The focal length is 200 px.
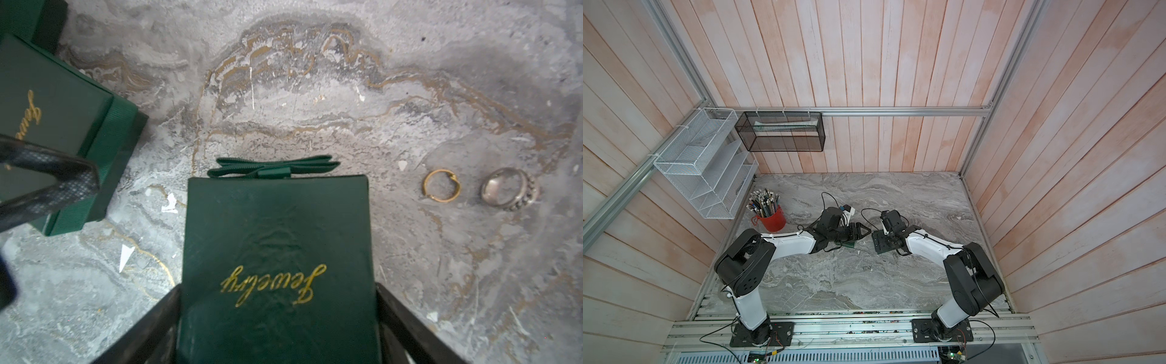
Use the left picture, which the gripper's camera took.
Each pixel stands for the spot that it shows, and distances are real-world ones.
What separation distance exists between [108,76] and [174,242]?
12.8 centimetres

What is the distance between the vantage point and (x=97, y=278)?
15.0 centimetres

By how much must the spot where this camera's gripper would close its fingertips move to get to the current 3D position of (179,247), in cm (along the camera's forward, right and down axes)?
(4.8, -7.1, -0.6)

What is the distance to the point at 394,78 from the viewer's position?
0.429 ft

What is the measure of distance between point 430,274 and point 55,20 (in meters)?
0.311

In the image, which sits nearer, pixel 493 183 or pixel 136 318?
pixel 493 183

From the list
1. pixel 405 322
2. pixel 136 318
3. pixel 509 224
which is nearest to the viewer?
pixel 405 322

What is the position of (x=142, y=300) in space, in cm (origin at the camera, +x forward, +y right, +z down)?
(14.5, -9.8, 8.1)

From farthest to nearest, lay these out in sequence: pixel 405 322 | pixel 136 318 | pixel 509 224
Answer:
pixel 136 318
pixel 509 224
pixel 405 322

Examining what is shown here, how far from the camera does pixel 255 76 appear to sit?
141 mm

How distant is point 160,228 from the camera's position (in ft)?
0.477

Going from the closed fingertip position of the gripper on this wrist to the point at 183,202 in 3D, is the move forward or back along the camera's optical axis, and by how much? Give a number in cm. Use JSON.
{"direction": "forward", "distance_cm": 4.9}

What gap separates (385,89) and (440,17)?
54 millimetres

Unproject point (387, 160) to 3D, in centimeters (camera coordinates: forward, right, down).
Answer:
(13.0, 6.9, -1.2)

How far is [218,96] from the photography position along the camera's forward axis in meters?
0.144

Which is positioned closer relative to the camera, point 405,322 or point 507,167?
point 405,322

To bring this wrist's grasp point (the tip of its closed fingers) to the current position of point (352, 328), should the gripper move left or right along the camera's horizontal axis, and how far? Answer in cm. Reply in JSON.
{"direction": "right", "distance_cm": 3.0}

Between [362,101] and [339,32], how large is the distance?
4.6cm

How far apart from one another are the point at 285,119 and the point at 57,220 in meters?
0.147

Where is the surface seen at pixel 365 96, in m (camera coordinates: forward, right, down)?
(0.133, 0.056, -0.050)

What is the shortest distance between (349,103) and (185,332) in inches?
5.53

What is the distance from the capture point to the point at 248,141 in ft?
0.461

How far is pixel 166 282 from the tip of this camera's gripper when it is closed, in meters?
0.095

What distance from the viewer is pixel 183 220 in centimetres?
14.4

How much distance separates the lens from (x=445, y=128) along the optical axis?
4.98 inches

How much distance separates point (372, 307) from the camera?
3.35 inches
